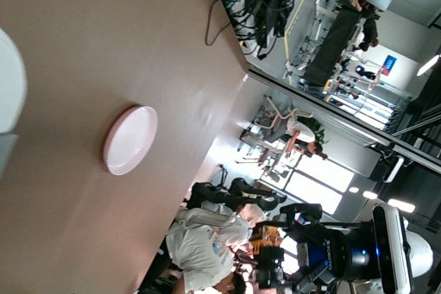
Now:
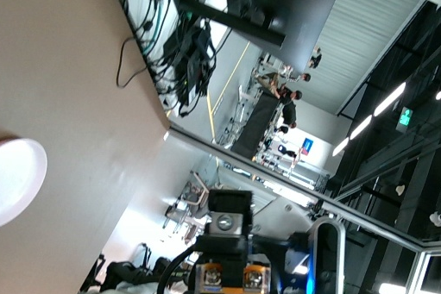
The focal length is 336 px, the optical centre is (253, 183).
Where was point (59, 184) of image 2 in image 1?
[164, 134]
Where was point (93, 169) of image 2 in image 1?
[187, 117]
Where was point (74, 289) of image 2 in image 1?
[174, 211]
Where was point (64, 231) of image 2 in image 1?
[167, 169]
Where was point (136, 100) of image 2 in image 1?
[221, 52]
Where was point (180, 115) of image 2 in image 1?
[259, 57]
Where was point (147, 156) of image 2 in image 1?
[228, 98]
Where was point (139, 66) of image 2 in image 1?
[223, 23]
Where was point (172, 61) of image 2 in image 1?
[252, 10]
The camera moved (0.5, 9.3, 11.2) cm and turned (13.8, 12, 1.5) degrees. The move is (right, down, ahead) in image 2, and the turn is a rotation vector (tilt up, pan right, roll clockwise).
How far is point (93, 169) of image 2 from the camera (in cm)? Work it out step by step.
In image 1: (187, 117)
Lens distortion: small
Without the rotation = (187, 117) rotated by (-13.8, -12, -1.5) degrees = (110, 200)
Shift in y = 200 − 169 = 31 px
Pixels from centre = 200 − 183 = 17 px
Depth = (focal length × move down − pixels from centre × move ahead) ÷ shift = (336 × 9.3 − 17 × 11.2) ÷ 31 = (3124.8 − 190.4) ÷ 31 = 2934.4 ÷ 31 = 94.7 cm
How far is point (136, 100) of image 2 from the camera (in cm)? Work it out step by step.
In image 1: (221, 52)
Lens distortion: small
Without the rotation = (221, 52) rotated by (-13.8, -12, -1.5) degrees = (149, 137)
Shift in y = 137 − 100 = 37 px
Pixels from centre = 137 − 183 = -46 px
Depth = (focal length × move down − pixels from centre × move ahead) ÷ shift = (336 × 9.3 − (-46) × 11.2) ÷ 37 = (3124.8 − (-515.2)) ÷ 37 = 3640 ÷ 37 = 98.4 cm
